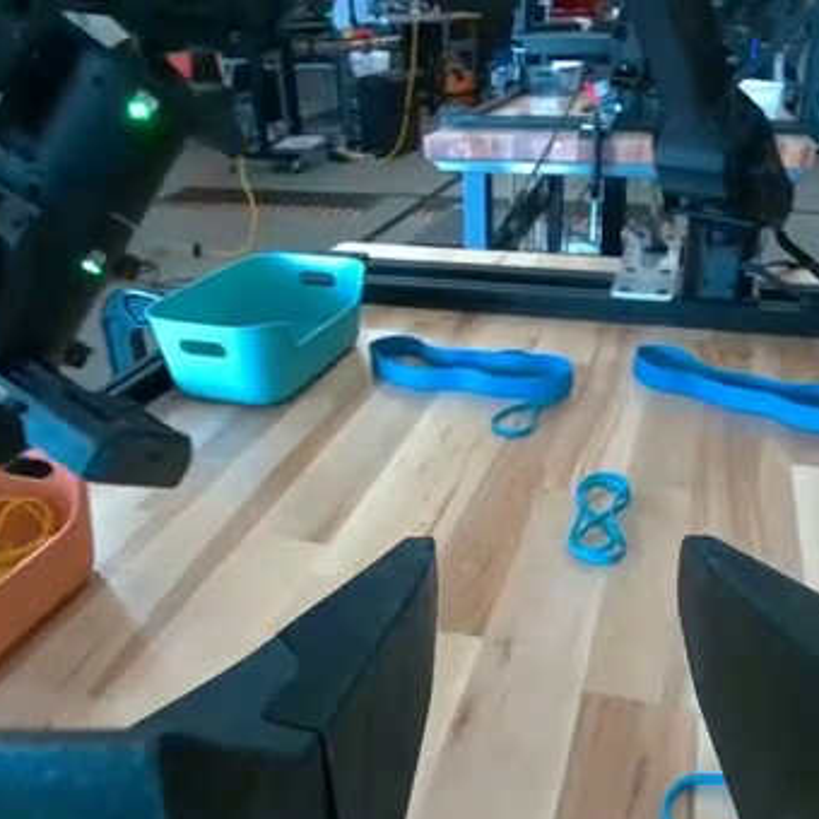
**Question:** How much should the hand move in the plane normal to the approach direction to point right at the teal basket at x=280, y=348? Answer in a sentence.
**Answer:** Move the gripper 0.147 m to the left and 0.057 m down.

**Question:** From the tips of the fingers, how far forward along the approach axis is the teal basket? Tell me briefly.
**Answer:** 0.383 m more.

